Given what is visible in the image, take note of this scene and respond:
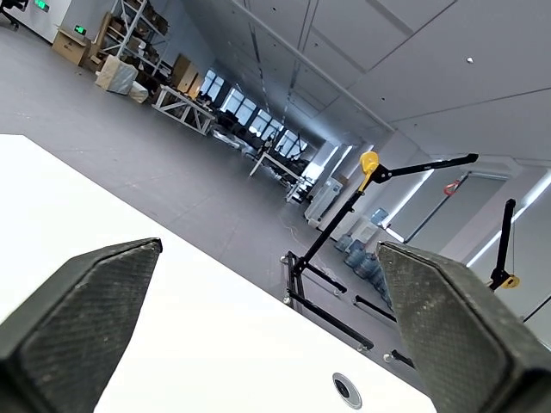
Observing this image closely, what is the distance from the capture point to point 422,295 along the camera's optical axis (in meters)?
0.071

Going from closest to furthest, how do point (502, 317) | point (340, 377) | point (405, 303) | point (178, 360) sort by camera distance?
point (502, 317)
point (405, 303)
point (178, 360)
point (340, 377)

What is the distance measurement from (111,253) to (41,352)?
0.030m

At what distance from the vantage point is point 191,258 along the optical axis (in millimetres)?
465

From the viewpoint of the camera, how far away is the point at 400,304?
0.268 feet

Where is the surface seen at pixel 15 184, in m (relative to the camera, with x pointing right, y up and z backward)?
(-0.354, 0.056, -0.352)

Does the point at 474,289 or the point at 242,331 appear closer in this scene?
the point at 474,289

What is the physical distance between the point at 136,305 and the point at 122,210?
0.441 m

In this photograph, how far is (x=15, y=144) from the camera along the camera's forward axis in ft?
1.398

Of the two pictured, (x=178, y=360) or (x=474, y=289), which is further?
(x=178, y=360)

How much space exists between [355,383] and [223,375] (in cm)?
26.9

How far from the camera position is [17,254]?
0.898 feet

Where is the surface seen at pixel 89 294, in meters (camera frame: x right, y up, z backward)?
(-0.043, -0.016, -0.061)

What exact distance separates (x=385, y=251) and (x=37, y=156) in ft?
1.875

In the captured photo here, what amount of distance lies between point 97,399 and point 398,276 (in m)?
0.089

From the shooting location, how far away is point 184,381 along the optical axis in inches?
10.65

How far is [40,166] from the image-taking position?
0.420 metres

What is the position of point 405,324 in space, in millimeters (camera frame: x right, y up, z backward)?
(39, -30, -78)

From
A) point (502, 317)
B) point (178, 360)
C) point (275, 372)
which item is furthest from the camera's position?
point (275, 372)

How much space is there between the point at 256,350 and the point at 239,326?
0.043 meters

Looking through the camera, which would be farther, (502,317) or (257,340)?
(257,340)

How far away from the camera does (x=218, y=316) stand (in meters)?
0.384

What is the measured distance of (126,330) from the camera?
7.6 cm
